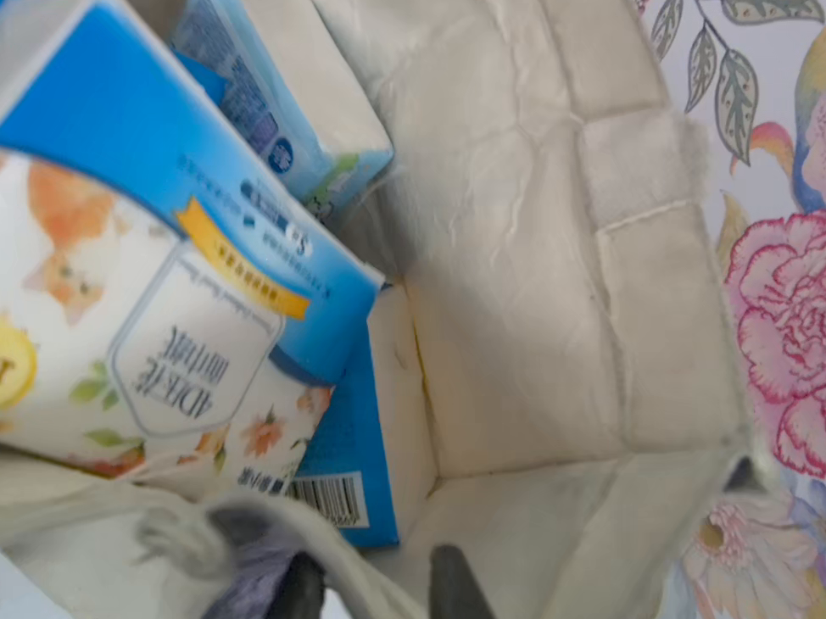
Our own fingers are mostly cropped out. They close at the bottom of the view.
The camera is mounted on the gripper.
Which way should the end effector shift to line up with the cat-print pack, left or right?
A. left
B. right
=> A
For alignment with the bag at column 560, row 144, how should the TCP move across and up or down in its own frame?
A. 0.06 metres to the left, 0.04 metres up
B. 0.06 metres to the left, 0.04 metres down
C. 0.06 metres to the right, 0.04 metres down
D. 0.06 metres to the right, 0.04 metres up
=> D
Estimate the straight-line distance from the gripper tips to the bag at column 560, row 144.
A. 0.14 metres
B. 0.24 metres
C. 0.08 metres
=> A
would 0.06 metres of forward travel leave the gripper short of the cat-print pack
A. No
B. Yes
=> A
